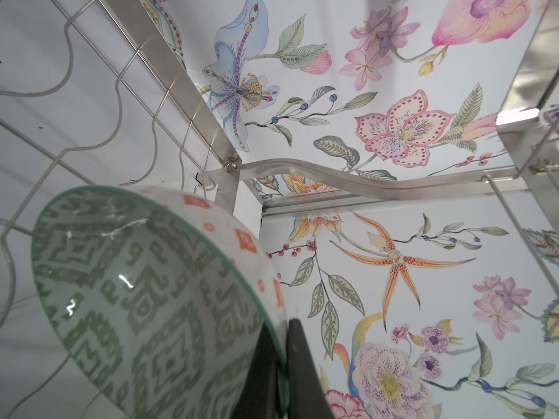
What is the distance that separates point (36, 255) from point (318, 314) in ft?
1.502

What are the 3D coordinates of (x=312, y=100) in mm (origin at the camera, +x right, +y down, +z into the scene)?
(54, -166, 374)

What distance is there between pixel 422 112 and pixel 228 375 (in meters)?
0.428

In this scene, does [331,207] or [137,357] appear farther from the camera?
[331,207]

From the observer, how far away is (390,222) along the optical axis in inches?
20.26

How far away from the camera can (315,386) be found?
2.53 inches

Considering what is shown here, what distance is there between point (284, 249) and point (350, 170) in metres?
0.232

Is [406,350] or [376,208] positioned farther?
[376,208]

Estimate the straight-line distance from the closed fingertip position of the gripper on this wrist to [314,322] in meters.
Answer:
0.419

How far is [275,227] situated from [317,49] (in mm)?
388

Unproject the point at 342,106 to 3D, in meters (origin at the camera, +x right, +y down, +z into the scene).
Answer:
(0.104, -0.158, 0.379)

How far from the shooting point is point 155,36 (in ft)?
0.644

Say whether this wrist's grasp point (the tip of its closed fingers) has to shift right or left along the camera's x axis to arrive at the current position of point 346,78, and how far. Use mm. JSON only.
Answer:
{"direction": "right", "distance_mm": 99}

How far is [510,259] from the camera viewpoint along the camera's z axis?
1.362 ft

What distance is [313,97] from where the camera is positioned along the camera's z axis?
0.369 meters

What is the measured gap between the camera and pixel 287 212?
60.0cm

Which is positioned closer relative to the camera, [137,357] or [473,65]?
[137,357]

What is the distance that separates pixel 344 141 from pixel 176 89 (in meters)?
0.308

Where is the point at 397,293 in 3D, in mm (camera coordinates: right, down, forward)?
(225, 149, 451)

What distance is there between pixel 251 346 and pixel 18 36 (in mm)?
233

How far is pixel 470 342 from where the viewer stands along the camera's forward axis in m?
0.386

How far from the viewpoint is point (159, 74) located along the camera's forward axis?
220mm

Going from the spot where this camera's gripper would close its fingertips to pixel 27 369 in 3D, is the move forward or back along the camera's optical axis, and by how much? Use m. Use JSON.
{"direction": "forward", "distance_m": 0.050}

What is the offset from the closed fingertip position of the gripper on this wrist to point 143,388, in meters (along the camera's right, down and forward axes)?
(-0.067, 0.033, 0.019)

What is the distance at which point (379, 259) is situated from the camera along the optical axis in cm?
48.7

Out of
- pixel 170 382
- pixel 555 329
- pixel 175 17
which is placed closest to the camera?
pixel 170 382

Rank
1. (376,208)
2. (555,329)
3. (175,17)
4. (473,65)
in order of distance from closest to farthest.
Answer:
(175,17)
(473,65)
(555,329)
(376,208)
